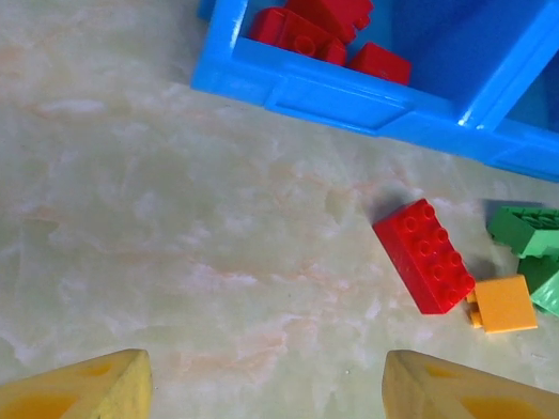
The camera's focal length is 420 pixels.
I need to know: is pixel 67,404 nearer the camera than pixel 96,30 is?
Yes.
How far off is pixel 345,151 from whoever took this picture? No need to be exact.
269 mm.
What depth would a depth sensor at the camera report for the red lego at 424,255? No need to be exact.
244 mm.
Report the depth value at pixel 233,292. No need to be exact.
220 mm.
